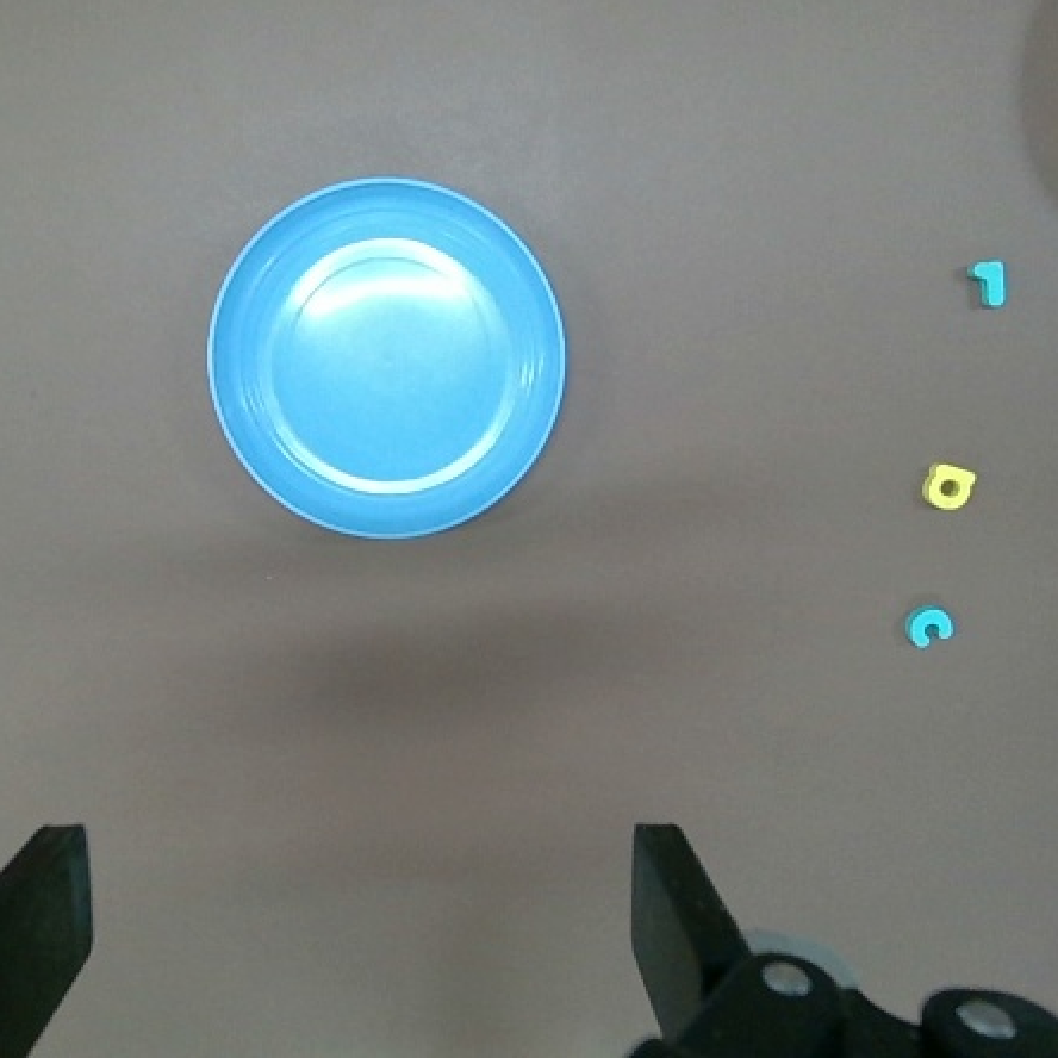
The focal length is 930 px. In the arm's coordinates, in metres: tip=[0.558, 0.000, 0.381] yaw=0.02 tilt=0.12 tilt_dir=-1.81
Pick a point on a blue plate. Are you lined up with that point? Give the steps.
Blue plate: pixel (384, 341)
Spot straight below the gripper: (424, 470)
Offset right in the image ~ -0.022 m
Offset up in the image ~ 0.074 m
Image right, in the arm's axes = (cos(yaw), sin(yaw)) = (cos(0.02), sin(0.02)) = (1.000, 0.020)
Image up, in the arm's axes = (-sin(yaw), cos(yaw)) = (-0.020, 1.000)
Move = offset right * image right + offset up * image up = -0.022 * (1.000, 0.020) + 0.074 * (-0.020, 1.000) = (-0.023, 0.074) m
Target = tip + move = (0.558, 0.000) + (-0.023, 0.074) = (0.535, 0.074) m
Length of the move = sqrt((-0.023)**2 + 0.074**2) = 0.077 m
Lined up (within 0.02 m)? 0.077 >= 0.02, so no
